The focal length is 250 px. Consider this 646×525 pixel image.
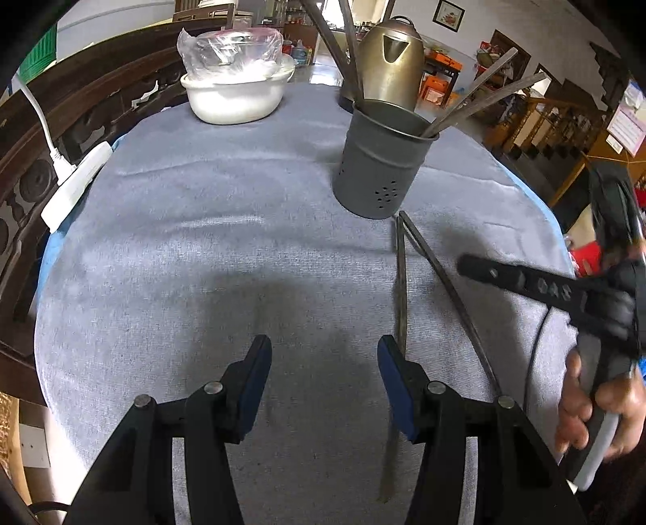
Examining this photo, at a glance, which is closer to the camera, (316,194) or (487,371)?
(487,371)

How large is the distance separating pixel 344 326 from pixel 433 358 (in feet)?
0.260

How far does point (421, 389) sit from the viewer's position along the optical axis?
7.6cm

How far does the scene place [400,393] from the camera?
0.081m

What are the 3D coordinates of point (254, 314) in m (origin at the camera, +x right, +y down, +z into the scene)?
(-0.049, 0.027, 0.173)

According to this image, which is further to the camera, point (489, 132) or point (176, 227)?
point (489, 132)

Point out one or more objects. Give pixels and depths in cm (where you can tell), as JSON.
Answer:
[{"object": "dark carved wooden rail", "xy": [24, 153]}, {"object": "grey perforated utensil holder", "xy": [382, 167], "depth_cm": 19.2}, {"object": "white power strip", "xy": [74, 181]}, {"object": "brass kettle", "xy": [387, 68], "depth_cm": 30.5}]

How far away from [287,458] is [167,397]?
0.295 ft

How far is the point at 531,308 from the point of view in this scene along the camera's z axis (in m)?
0.227

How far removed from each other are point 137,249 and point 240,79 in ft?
0.823

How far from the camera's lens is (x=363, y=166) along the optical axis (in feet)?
0.654

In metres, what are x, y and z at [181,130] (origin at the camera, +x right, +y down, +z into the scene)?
(-0.221, -0.232, 0.294)

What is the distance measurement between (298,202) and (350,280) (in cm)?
9.8

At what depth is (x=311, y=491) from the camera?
0.382ft

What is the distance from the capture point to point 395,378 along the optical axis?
8.8 centimetres

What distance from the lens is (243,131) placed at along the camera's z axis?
1.006 ft

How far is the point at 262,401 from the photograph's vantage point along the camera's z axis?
0.474 feet

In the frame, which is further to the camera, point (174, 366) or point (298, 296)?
point (298, 296)
